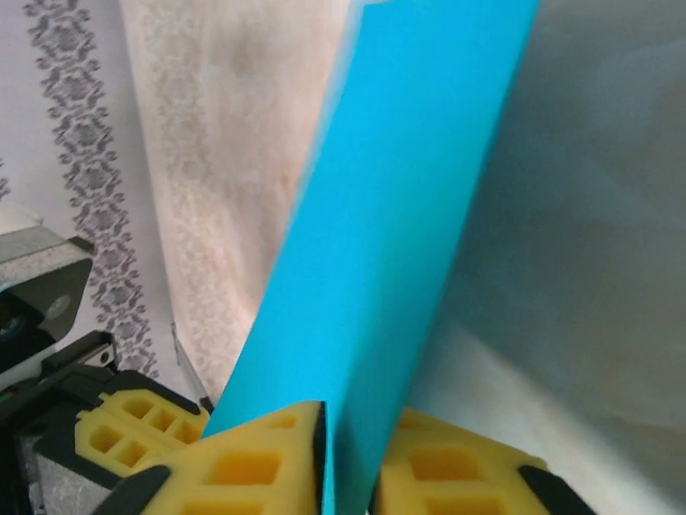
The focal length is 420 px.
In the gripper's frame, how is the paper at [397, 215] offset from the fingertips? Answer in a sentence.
Shift 0.011 m right, 0.042 m up and 0.017 m forward.
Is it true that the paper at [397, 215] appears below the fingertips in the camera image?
No.
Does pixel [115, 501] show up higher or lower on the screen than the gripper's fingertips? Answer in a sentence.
Pixel [115, 501] is lower in the picture.
